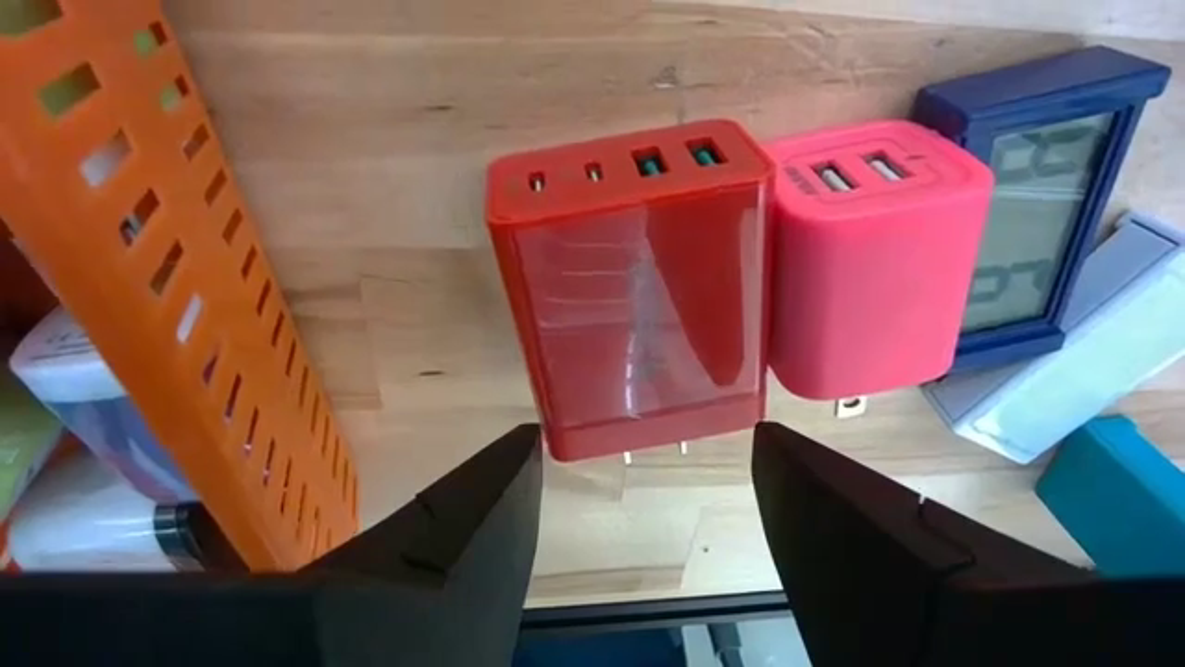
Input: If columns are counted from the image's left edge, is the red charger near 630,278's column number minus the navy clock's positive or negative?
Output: Negative.
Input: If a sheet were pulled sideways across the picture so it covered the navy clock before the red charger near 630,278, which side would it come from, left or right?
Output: Right.
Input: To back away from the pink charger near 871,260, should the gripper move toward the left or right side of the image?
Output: Left.
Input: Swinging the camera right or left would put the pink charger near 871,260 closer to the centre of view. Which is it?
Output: Right.
